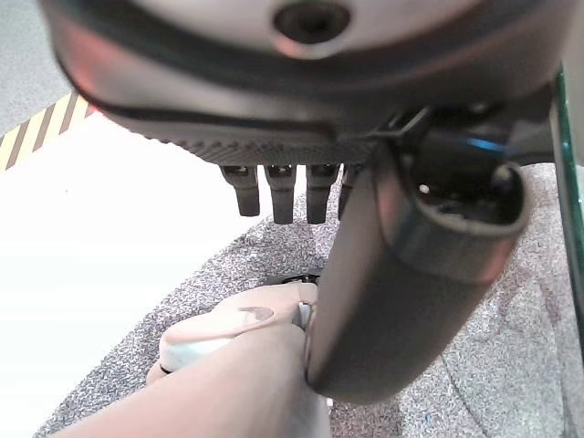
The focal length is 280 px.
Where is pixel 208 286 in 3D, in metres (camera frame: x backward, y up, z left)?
(-0.483, -0.098, 0.168)

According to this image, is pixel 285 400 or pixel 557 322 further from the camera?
pixel 557 322

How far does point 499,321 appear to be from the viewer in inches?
19.78

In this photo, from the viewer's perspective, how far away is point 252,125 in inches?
2.33

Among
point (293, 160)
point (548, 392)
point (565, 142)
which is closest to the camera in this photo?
point (293, 160)

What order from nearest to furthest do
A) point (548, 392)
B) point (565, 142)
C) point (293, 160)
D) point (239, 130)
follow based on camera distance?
1. point (239, 130)
2. point (293, 160)
3. point (565, 142)
4. point (548, 392)

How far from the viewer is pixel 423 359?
5.8cm

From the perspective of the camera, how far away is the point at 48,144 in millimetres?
538

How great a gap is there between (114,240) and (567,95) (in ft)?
2.016

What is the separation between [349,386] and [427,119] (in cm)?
6.2

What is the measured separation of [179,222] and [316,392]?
19.44 inches

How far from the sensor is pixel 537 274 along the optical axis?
1.753ft

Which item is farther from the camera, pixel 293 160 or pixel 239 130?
pixel 293 160

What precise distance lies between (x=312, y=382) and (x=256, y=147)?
66 millimetres

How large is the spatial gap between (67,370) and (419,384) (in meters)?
0.568

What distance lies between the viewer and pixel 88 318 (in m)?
0.460

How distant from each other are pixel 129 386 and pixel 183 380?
0.495 m

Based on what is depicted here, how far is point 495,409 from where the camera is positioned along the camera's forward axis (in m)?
0.462

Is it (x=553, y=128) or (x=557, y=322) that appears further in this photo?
(x=557, y=322)

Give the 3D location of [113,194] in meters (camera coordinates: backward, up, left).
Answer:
(-0.518, 0.064, 0.356)

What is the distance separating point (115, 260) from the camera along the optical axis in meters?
0.487

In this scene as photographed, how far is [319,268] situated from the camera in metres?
0.494

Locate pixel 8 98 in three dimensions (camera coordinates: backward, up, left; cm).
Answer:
(-55.8, 27.0, 60.9)
